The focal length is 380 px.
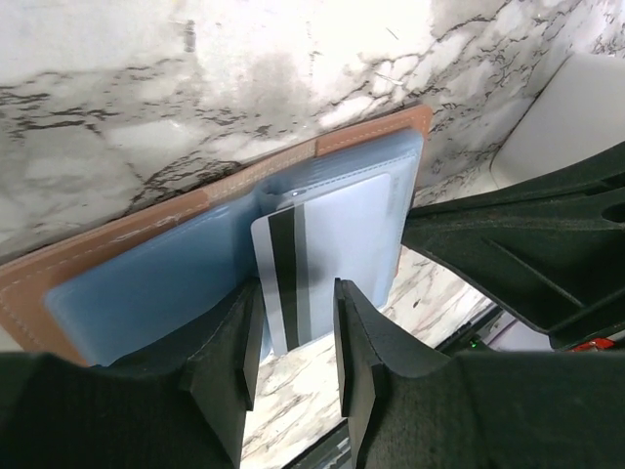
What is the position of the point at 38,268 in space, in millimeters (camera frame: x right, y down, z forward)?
(-66, 7, 90)

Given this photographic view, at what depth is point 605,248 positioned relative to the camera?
0.149 meters

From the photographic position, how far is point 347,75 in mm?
126

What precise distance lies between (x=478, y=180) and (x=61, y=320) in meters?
0.235

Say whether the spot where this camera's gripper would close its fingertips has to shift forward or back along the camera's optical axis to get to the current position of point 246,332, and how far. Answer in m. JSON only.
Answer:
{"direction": "back", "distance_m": 0.034}

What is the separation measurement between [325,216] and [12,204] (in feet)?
0.287

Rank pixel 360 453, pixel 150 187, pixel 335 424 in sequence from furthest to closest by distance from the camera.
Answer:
pixel 335 424
pixel 150 187
pixel 360 453

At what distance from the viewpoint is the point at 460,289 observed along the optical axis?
376 mm

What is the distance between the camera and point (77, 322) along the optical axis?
10.2 cm

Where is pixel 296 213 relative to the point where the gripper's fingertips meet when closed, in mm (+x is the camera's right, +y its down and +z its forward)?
(0, -27, -22)

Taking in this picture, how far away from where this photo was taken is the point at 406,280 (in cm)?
26.7

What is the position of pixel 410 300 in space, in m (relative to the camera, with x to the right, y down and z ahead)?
(0.074, 0.047, 0.297)

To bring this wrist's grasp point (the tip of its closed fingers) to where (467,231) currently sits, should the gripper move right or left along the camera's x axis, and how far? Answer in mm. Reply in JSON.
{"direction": "right", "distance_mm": 71}

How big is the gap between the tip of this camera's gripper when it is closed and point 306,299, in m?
0.012

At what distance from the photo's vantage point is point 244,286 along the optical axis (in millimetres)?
132

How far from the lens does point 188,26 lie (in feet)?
0.286

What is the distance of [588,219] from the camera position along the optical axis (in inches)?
5.38

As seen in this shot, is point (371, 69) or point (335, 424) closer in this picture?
point (371, 69)

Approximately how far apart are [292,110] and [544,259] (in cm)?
12.2

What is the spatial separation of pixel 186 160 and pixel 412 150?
0.084m

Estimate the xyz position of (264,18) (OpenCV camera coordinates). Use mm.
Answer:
(-13, -57, 97)

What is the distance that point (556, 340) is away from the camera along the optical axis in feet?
0.556

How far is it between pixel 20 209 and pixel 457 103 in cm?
17.3

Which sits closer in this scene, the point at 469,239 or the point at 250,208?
the point at 250,208

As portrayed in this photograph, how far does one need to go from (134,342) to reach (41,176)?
57 mm

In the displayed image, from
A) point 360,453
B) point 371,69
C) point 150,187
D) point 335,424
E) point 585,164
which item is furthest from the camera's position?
point 335,424

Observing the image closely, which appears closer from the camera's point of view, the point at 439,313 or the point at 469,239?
the point at 469,239
